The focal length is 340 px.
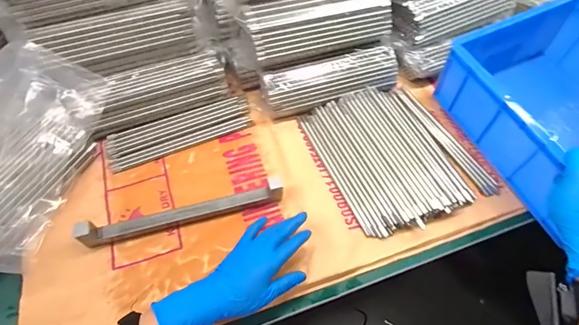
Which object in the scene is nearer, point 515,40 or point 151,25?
point 151,25

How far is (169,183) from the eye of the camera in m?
0.519

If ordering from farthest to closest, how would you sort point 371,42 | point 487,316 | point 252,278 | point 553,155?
point 487,316 → point 371,42 → point 553,155 → point 252,278

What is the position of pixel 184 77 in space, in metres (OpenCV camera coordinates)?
(-0.173, -0.139, 0.565)

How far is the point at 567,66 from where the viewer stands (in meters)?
0.623

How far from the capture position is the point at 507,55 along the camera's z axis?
24.50 inches

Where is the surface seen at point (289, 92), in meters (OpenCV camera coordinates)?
(0.001, -0.116, 0.570)

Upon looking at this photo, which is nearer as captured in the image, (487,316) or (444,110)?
(444,110)

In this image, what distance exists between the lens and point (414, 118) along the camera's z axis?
1.994 ft

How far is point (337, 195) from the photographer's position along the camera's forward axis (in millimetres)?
525

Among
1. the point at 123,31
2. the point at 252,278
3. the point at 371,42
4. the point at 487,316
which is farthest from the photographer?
the point at 487,316

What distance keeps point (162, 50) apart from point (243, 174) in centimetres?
24.3

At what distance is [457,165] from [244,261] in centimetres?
38.1

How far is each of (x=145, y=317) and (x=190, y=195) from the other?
0.187 metres

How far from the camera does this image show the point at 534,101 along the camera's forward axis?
0.666 m

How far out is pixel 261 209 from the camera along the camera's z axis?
0.507m

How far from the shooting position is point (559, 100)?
2.097ft

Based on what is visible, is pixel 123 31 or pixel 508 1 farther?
pixel 508 1

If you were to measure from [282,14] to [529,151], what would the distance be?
0.414m

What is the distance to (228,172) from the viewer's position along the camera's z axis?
0.538 metres

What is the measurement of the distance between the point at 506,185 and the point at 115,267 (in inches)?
23.42

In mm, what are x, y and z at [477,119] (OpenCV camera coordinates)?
(307, -70, 564)

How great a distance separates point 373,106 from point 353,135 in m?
0.068
